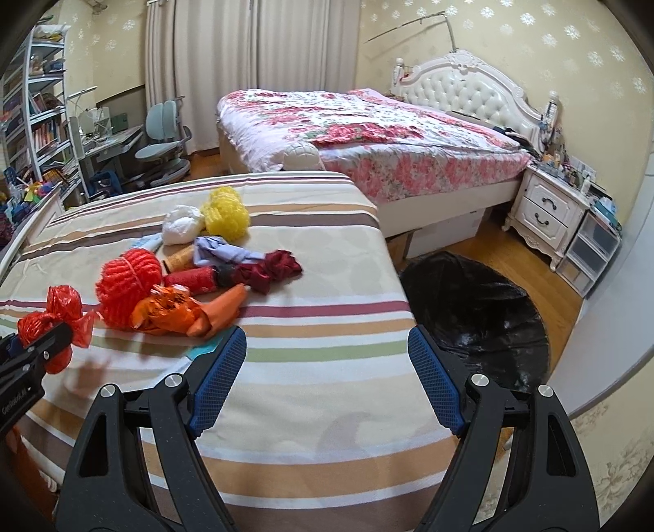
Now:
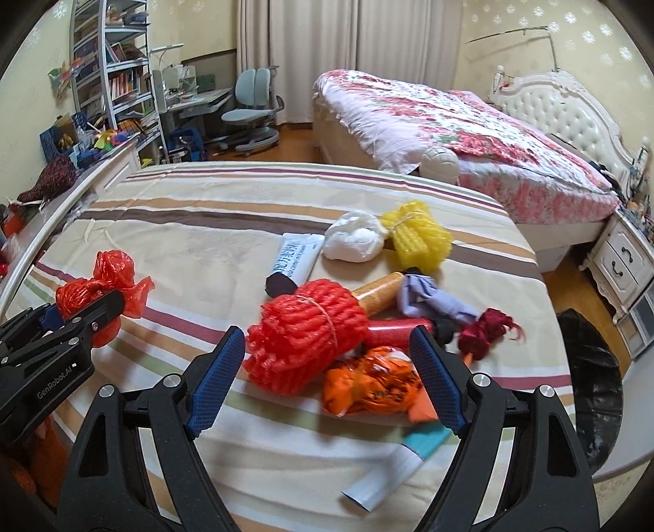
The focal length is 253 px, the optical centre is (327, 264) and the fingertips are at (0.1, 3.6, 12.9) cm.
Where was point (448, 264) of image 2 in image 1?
[256, 229]
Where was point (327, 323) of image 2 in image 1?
[130, 270]
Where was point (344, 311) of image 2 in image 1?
[141, 261]
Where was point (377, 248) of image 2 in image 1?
[193, 229]
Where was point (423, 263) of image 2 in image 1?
[225, 230]
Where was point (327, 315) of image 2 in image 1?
[130, 265]
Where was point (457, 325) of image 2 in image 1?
[238, 267]
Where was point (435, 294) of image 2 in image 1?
[219, 247]
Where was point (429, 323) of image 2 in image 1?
[212, 268]
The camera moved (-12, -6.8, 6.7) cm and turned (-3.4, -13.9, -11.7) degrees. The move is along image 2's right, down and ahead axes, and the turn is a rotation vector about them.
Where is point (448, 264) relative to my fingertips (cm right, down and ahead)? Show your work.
Match in image 1: (256, 229)
Lens distortion: too large to triangulate
Estimated depth ≈ 23.5 cm
Right of the camera ≈ 12.1 cm
Down from the camera ≈ 0.0 cm
Offset = (right, down, depth) − fingertips = (12.1, 0.0, 23.5) − (0.1, 3.6, 12.9) = (12.0, -3.6, 10.6) cm
Is that point where the fingertips would close? no
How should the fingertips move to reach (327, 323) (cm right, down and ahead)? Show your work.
Match in image 1: (130, 270)
Lens distortion: too large to triangulate
Estimated depth ≈ 13.5 cm
Right of the camera = (x − centre x) × depth / focal length = (327 − 327) × 13.5 / 253 = 0.0 cm
Down from the camera = (y − centre y) × depth / focal length = (323 − 264) × 13.5 / 253 = 3.1 cm
Offset = (right, down, depth) − fingertips = (0.0, 3.1, 13.5) − (0.1, 3.6, 12.9) = (-0.1, -0.5, 0.6) cm
Is that point where the fingertips would close? maybe
